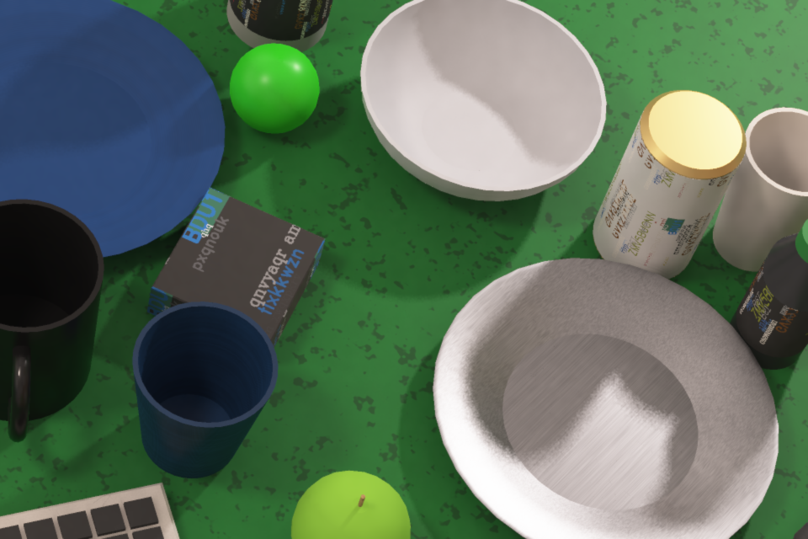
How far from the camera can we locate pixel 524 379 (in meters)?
1.397

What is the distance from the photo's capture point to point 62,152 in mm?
1426

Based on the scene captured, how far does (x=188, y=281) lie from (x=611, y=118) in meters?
0.331

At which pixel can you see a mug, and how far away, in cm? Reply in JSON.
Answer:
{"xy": [41, 294], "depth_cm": 136.2}

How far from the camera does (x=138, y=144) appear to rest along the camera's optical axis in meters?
1.440

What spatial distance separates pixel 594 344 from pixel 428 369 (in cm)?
10.7

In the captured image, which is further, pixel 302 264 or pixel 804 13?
pixel 804 13

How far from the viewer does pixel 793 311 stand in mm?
1384

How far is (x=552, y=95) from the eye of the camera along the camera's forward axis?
59.29 inches

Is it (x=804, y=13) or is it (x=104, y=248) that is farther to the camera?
(x=804, y=13)

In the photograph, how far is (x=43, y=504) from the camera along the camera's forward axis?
4.254 ft

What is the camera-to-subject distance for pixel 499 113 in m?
1.507

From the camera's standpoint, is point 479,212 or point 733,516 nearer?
point 733,516

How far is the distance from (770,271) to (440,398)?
8.40 inches

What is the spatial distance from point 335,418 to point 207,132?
206 mm

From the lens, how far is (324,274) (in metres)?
1.417

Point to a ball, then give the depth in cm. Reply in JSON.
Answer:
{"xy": [274, 88], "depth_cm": 142.5}

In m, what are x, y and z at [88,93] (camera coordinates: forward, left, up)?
(1.454, 0.200, 0.112)

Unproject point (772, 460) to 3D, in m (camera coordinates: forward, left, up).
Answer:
(1.379, -0.221, -0.114)
